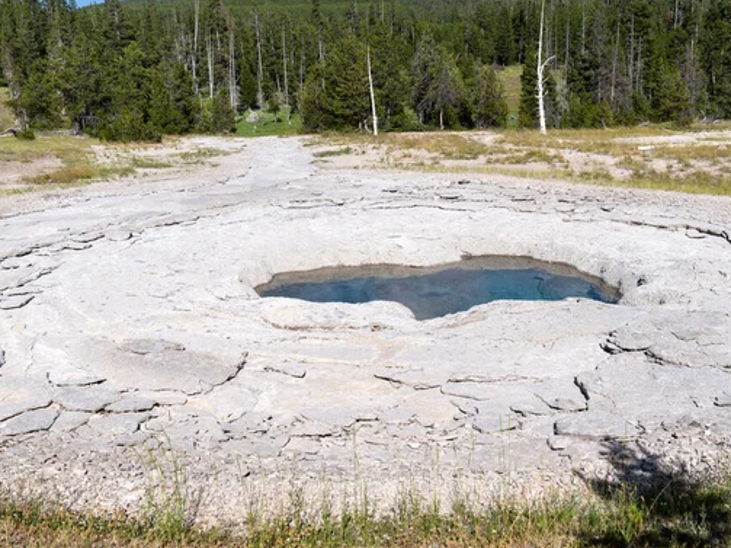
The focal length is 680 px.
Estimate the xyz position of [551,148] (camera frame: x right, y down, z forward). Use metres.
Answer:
(7.51, -5.05, 27.34)

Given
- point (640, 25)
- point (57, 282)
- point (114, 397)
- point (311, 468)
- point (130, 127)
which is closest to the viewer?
point (311, 468)

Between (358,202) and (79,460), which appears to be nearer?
(79,460)

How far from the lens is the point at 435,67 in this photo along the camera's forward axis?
53.1m

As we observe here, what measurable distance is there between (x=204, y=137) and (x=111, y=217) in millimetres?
29887

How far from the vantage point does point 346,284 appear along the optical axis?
11956 mm

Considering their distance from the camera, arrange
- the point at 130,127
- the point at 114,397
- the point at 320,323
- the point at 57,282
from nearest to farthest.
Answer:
the point at 114,397 → the point at 320,323 → the point at 57,282 → the point at 130,127

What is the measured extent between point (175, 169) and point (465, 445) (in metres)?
21.4

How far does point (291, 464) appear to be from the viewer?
5.53 m

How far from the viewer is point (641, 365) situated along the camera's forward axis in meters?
7.18

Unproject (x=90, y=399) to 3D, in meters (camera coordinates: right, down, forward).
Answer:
(-2.66, 1.21, 6.66)

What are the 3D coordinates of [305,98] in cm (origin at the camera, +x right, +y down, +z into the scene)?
(-428, -1266, 4903)

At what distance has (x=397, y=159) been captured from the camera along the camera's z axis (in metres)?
26.0

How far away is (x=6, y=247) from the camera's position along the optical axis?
12.3 meters

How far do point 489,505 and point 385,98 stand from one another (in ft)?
154

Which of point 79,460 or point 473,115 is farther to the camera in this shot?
point 473,115

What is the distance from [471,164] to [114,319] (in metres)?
17.1

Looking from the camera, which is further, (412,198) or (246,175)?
(246,175)

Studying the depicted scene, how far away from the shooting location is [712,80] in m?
59.4

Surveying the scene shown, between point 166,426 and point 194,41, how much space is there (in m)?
74.4

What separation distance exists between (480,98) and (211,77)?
27.5m

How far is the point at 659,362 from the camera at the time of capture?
7211 mm

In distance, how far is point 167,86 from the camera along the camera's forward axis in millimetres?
49264
